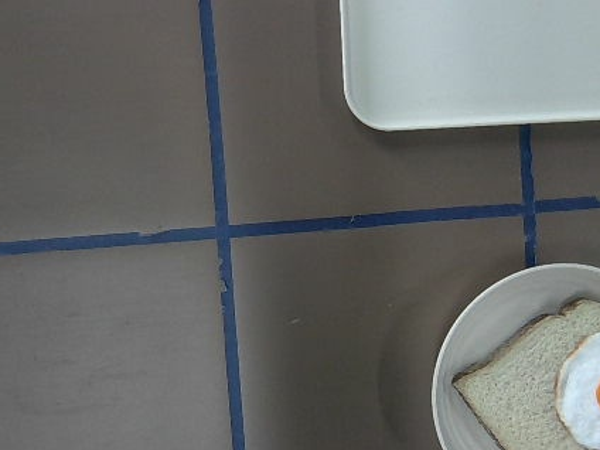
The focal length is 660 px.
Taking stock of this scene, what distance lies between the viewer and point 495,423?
1.652 feet

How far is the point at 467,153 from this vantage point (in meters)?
0.52

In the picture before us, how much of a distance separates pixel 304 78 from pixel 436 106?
10.4 cm

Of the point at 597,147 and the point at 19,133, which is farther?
the point at 597,147

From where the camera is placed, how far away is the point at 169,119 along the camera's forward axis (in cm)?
50.3

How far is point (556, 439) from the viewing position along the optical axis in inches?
19.93

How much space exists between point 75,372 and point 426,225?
0.30 metres

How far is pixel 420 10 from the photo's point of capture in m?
0.52

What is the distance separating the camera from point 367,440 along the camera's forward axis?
0.52 meters

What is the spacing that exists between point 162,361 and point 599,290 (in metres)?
0.34

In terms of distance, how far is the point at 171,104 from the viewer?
503 mm

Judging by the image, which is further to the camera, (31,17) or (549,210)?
(549,210)

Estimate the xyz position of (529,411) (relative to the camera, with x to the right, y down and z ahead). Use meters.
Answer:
(0.176, 0.143, 0.505)

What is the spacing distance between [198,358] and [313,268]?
0.375 ft

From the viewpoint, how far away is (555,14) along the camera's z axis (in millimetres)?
522

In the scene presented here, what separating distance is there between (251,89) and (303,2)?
0.08 metres

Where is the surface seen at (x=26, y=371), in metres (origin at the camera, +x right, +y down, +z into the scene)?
(-0.212, 0.114, 0.498)

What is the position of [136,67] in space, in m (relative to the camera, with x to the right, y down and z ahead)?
(-0.125, -0.120, 0.501)

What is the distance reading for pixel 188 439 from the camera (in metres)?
0.51

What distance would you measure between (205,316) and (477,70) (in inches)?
11.20
